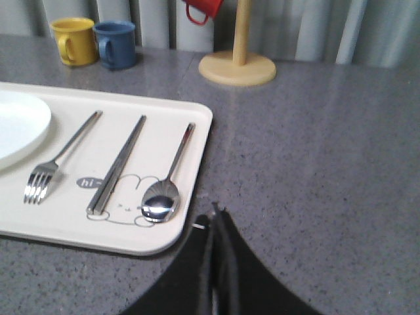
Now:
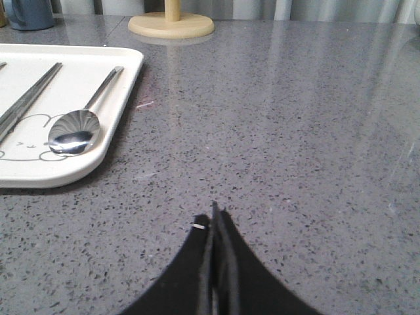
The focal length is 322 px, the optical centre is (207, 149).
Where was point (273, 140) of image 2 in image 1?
[319, 224]
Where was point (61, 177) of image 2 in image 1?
[153, 250]
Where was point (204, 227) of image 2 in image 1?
on the gripper
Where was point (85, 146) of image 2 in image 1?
[168, 212]
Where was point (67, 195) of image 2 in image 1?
[155, 262]
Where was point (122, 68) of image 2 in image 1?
[195, 125]
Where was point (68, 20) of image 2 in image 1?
[148, 55]
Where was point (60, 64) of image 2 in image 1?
[145, 117]
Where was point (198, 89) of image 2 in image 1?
[257, 154]
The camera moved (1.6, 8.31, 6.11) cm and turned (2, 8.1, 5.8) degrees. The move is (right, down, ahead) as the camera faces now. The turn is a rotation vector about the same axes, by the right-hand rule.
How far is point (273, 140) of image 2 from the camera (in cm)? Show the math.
Match in image 1: (319, 224)
Lens distortion: small
With the camera's turn undone = (319, 224) rotated by (-2, -8.1, -5.8) degrees = (278, 224)
Shift in y = 224 - 140 = 84 px
Pixels from centre = 224 - 149 = 75 px
Depth = (focal length · move down - pixels from centre · move ahead) / shift = (322 · 8.31 - 75 · 6.11) / 84 = (2675.82 - 458.25) / 84 = 2217.57 / 84 = 26.4 cm
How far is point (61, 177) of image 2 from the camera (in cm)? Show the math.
Match in image 1: (153, 250)
Lens distortion: small
With the camera's turn undone = (153, 250) rotated by (-2, -8.1, -5.8) degrees = (116, 274)
Shift in y = 274 - 177 = 97 px
Pixels from centre = 274 - 149 = 125 px
Depth = (focal length · move down - pixels from centre · move ahead) / shift = (322 · 8.31 - 125 · 6.11) / 97 = (2675.82 - 763.75) / 97 = 1912.07 / 97 = 19.7 cm
